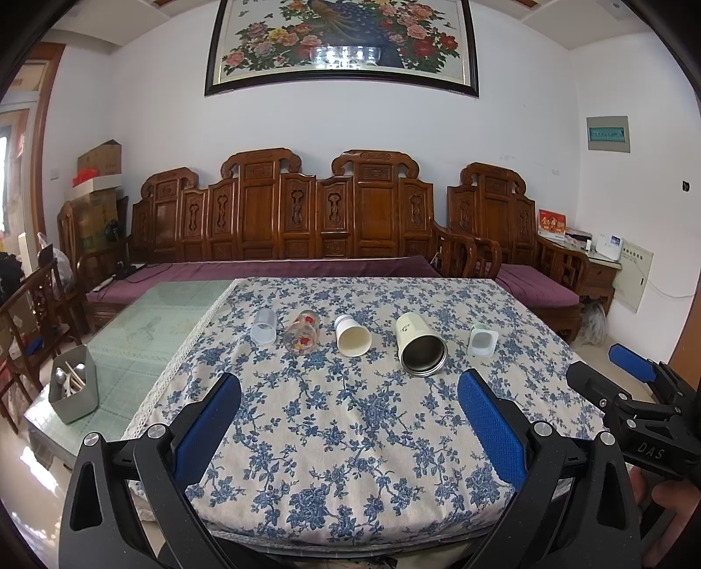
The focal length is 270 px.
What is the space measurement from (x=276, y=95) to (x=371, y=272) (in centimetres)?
129.4

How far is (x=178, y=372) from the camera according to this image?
1.517ft

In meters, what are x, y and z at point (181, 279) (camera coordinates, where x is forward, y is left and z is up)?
(1.246, 0.908, 0.099)

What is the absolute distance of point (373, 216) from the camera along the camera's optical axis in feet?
5.061

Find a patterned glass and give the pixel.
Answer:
(301, 336)

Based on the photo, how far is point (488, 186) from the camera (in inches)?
58.82

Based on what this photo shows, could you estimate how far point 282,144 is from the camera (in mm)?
1443

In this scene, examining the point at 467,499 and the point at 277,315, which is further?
the point at 277,315

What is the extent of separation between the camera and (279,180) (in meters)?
1.481

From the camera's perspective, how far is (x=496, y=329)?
0.643 m

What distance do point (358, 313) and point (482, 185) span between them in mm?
1370

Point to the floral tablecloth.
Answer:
[350,416]

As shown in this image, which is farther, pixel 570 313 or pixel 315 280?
pixel 570 313

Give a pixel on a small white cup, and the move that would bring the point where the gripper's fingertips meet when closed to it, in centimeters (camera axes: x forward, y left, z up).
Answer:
(482, 338), offset (40.4, -29.0, -5.6)

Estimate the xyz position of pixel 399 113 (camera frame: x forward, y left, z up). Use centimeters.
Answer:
(138.0, -30.8, 115.1)

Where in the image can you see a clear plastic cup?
[263, 326]

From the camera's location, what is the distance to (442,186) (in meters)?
1.549

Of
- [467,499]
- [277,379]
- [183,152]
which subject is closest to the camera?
[467,499]

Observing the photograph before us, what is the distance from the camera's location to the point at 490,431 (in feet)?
0.265

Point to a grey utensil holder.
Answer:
(72, 385)

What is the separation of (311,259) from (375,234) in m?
0.404

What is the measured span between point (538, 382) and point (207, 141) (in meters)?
2.056

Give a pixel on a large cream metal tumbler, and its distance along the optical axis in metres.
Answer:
[419, 343], 0.494 metres
